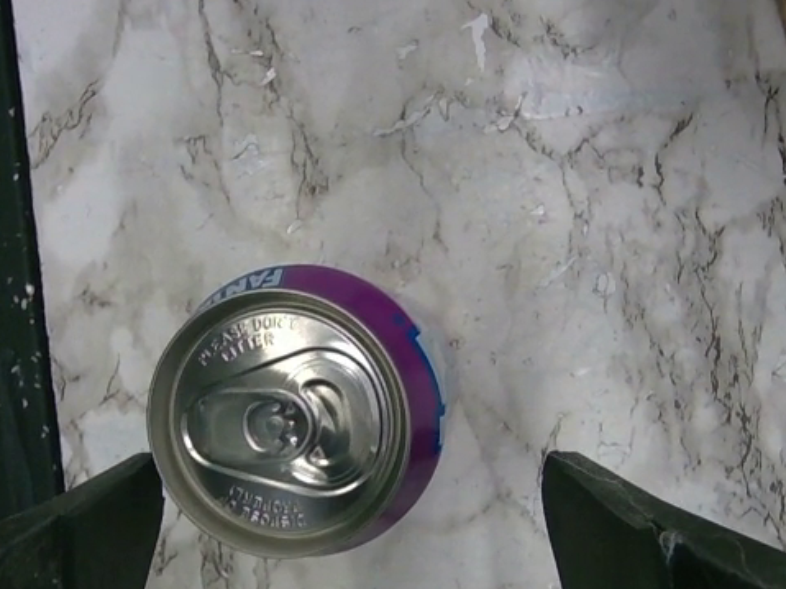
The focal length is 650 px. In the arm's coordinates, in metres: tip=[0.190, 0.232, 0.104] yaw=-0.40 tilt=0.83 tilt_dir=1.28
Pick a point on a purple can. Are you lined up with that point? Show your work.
Purple can: pixel (297, 394)
Where the gripper would land, going straight down: (352, 464)
Offset right in the image ≈ -0.008 m
Offset up in the image ≈ 0.018 m
Image right, in the arm's axes = (cos(yaw), sin(yaw)) = (cos(-0.40), sin(-0.40)) = (0.921, -0.389)
Image up, in the arm's axes = (-sin(yaw), cos(yaw)) = (0.389, 0.921)
Move = offset right * image right + offset up * image up = -0.008 * (0.921, -0.389) + 0.018 * (0.389, 0.921) = (0.000, 0.020) m
New position = tip + move = (0.190, 0.232) + (0.000, 0.020) = (0.190, 0.252) m
Distance to move = sqrt(0.000^2 + 0.020^2) = 0.02000 m
Lined up (within 0.02 m)? 0.02000 >= 0.02, so no
